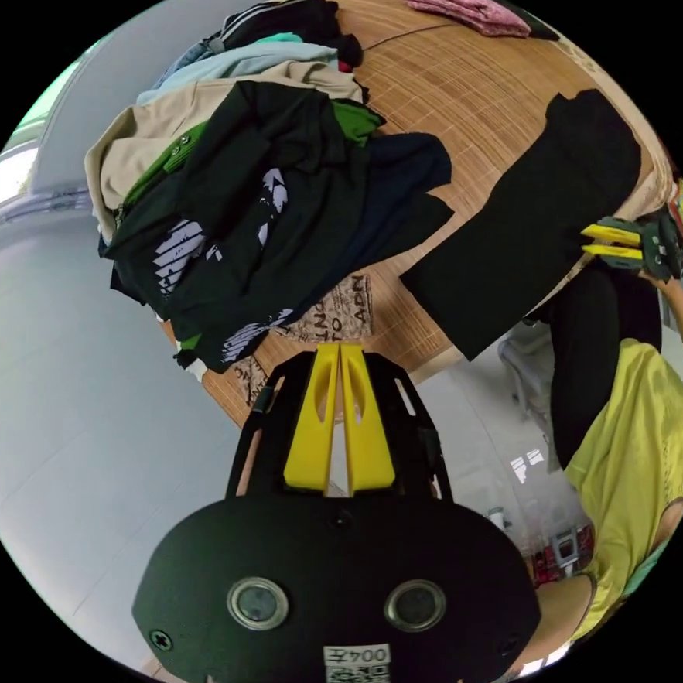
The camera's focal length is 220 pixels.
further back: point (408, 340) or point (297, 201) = point (408, 340)
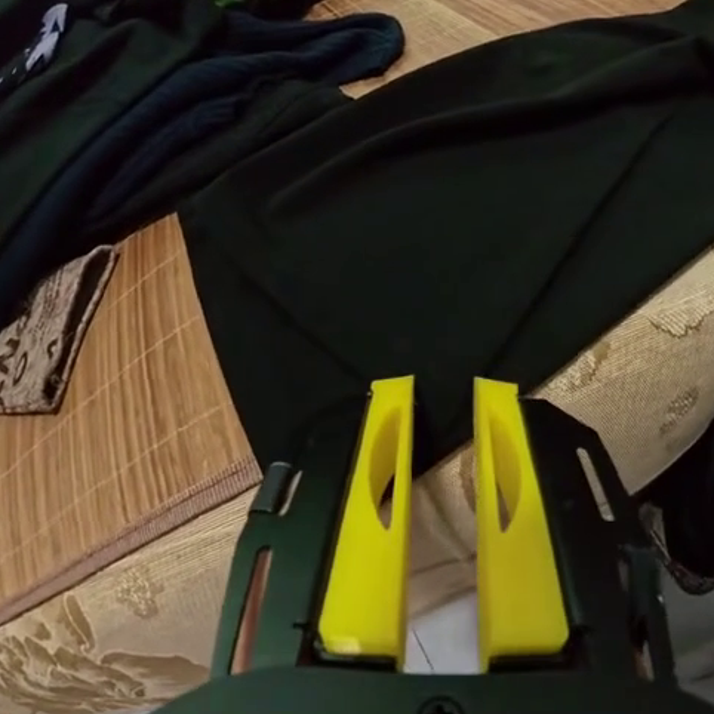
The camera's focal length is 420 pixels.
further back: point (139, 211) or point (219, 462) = point (139, 211)
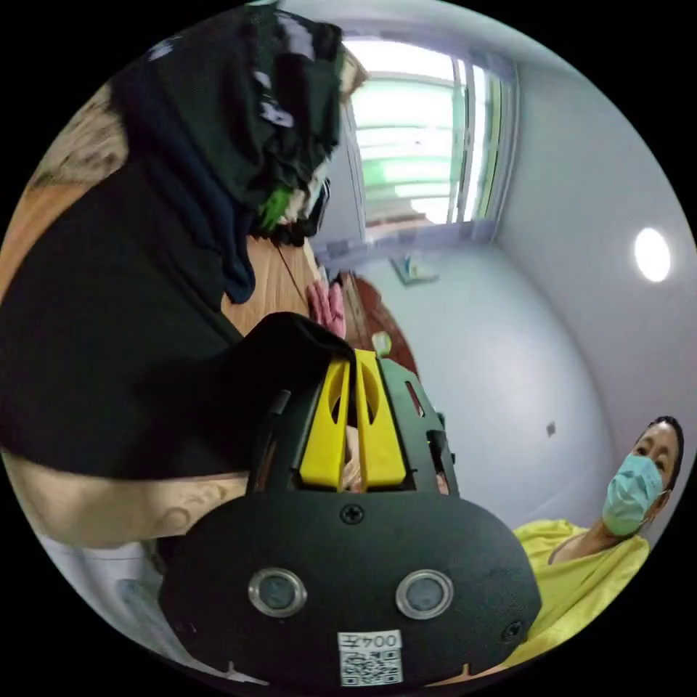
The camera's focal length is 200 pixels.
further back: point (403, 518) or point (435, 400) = point (435, 400)
